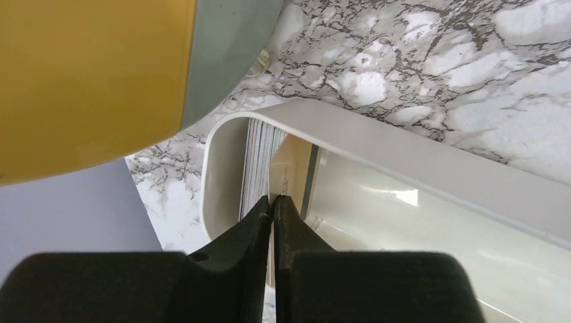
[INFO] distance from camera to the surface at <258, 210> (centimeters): 11.8
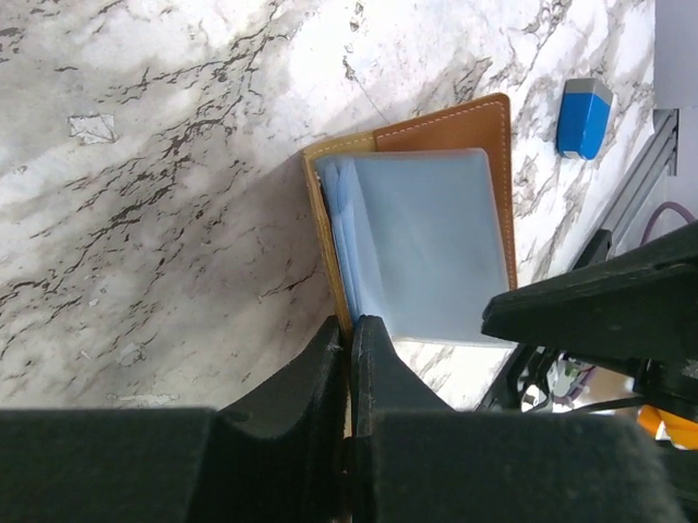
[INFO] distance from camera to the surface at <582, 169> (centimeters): 38.6
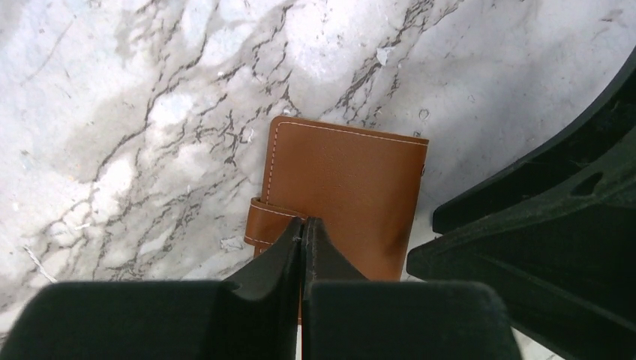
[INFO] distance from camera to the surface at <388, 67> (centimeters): 16.5
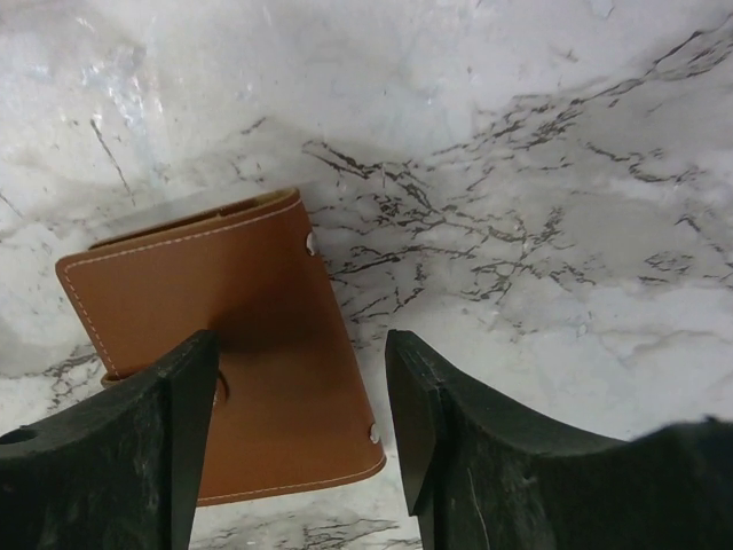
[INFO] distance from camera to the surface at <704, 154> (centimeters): 14.7
